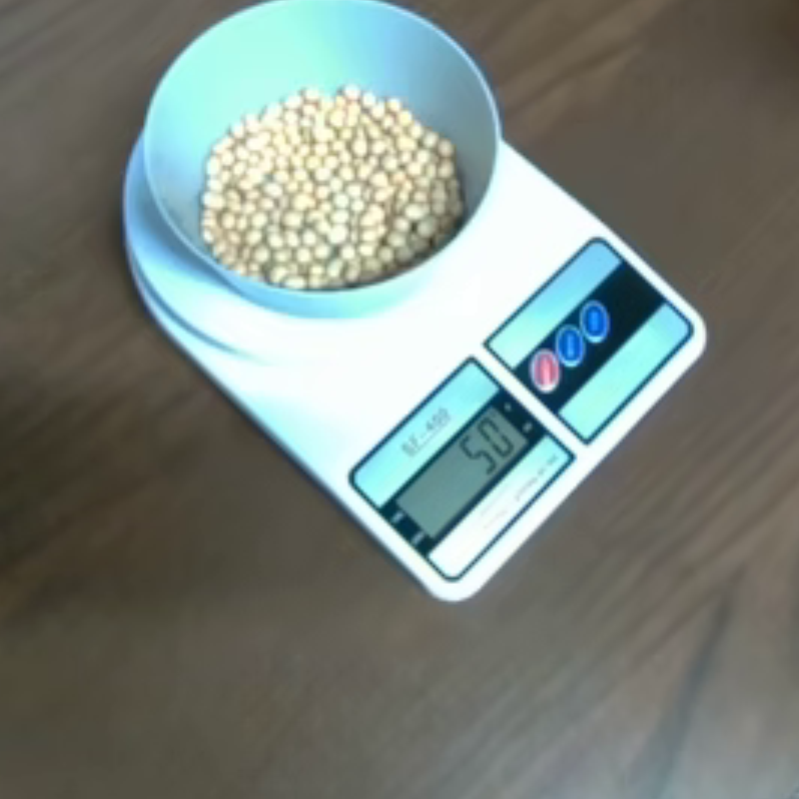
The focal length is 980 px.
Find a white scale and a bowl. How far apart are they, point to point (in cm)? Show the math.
White scale: pixel (449, 407), depth ≈ 36.5 cm
Bowl: pixel (316, 40), depth ≈ 35.5 cm
Offset in the image plane ≈ 14.2 cm
Depth offset = 36.5 − 35.5 = 1.0 cm
Total distance = √(offset in the image plane² + depth offset²) = √(14.2² + 1.0²) = 14.2 cm
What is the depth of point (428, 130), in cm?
35.8
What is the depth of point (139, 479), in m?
0.371
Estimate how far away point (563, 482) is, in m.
0.364
